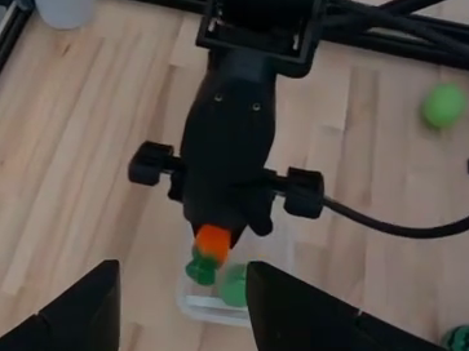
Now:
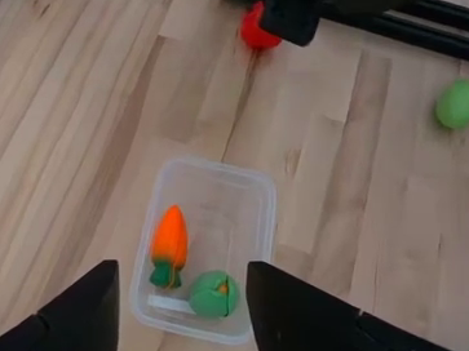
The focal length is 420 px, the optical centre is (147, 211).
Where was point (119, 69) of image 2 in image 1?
[138, 97]
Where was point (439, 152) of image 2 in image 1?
[431, 148]
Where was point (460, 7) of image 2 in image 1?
[436, 19]
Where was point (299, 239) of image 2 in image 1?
[314, 235]
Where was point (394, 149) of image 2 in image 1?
[390, 148]
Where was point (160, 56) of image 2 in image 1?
[173, 83]
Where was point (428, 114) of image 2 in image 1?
[416, 115]
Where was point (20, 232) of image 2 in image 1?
[65, 249]
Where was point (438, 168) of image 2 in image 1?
[431, 162]
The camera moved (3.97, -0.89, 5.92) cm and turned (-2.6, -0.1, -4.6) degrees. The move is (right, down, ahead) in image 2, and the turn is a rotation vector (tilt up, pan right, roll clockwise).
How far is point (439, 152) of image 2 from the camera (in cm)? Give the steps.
In image 1: (431, 148)
Lens distortion: small
Without the rotation = (431, 148) rotated by (2.6, 0.1, 4.6) degrees = (439, 152)
Disparity in x = 439 - 439 = 0 px, too small to triangulate
Estimated depth ≈ 54.0 cm
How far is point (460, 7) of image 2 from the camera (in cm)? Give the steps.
In image 1: (436, 19)
Lens distortion: too large to triangulate
Estimated depth ≈ 59.7 cm
